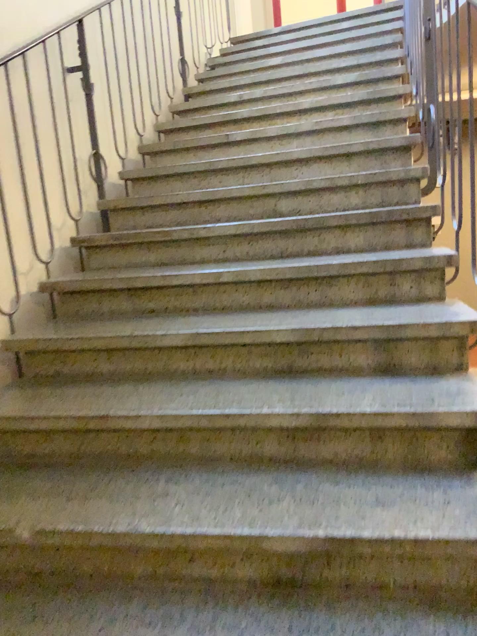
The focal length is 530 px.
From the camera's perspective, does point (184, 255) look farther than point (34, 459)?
Yes

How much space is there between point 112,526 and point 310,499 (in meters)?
0.48

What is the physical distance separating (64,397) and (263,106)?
2572 mm

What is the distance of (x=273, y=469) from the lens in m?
1.47

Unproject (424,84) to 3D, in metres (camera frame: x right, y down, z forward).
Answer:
(0.89, -1.08, 2.51)

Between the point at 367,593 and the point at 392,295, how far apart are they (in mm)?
1015

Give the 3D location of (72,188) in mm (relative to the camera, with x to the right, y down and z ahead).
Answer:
(-839, -620, 2678)

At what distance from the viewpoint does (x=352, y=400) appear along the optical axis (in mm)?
1475

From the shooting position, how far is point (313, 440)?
1433mm

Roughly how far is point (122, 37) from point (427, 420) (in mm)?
2891

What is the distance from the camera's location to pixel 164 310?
198cm

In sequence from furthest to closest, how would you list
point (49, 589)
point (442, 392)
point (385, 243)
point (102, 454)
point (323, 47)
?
point (323, 47), point (385, 243), point (102, 454), point (442, 392), point (49, 589)

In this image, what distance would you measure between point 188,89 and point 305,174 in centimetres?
206

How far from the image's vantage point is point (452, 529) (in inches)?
44.0

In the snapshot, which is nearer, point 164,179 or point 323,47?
point 164,179

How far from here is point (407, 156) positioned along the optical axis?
2486 millimetres

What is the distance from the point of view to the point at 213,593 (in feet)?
4.00

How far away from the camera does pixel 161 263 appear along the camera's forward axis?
7.28 feet

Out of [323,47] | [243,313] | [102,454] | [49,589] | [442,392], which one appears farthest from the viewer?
[323,47]

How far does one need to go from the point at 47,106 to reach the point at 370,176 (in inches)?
60.9

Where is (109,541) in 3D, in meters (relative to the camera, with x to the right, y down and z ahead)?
(-0.31, 0.56, 1.27)

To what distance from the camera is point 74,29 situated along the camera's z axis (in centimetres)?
266

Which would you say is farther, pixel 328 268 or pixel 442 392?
pixel 328 268
